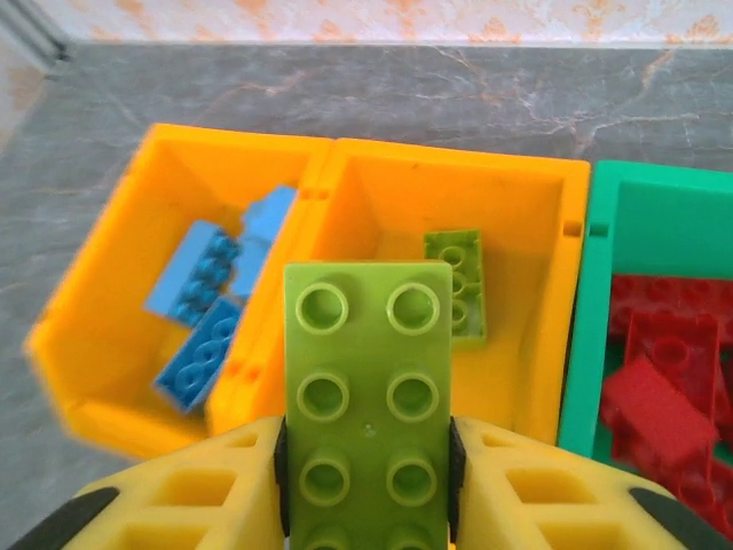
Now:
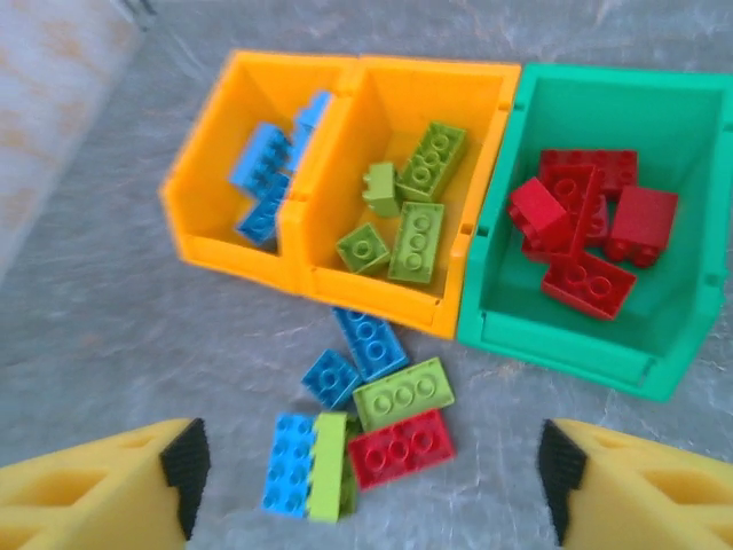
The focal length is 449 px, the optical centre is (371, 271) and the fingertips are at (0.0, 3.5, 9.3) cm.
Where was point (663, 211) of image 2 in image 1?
out of view
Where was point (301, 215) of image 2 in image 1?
[247, 404]
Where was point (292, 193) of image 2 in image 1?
[233, 361]
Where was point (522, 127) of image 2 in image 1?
[610, 265]
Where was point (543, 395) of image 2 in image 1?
out of view
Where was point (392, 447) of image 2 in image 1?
out of view
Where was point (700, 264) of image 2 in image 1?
out of view
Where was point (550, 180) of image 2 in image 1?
[636, 332]
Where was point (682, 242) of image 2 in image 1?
out of view
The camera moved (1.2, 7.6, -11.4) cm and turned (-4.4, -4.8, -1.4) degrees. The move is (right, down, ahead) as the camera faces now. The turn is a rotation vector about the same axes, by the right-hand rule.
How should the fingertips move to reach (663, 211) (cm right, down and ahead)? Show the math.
Match in image 1: out of view, so can't triangulate
Depth by eye ≈ 27.6 cm
Right of the camera ≈ 18.2 cm
Down from the camera ≈ -3.7 cm
Offset = (right, down, depth) - fingertips = (18.2, -3.7, 27.6) - (0.0, 3.5, 9.3) = (18.2, -7.2, 18.3) cm
Would closing now pinch that exact spot? no
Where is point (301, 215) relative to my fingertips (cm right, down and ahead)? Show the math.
Match in image 1: (247, 404)
Lens distortion: small
Corrected for the turn = (247, 404) rotated by (4.4, 4.8, 1.4) degrees = (286, 363)
Shift in y = 363 - 215 = 148 px
Pixels from centre = 363 - 271 = 92 px
Depth = (focal length × move down - pixels from centre × move ahead) / shift = (449 × 7.6 - 92 × (-11.4)) / 148 = (3412.4 - (-1048.8)) / 148 = 4461.2 / 148 = 30.1 cm
Right of the camera = (x - centre x) × depth / focal length = (301 - 371) × 30.1 / 449 = -4.7 cm
Down from the camera = (y - centre y) × depth / focal length = (215 - 271) × 30.1 / 449 = -3.8 cm
Offset = (right, down, depth) - fingertips = (-4.7, -3.8, 30.1) - (0.0, 3.5, 9.3) = (-4.7, -7.3, 20.8) cm
Would closing now pinch that exact spot? no
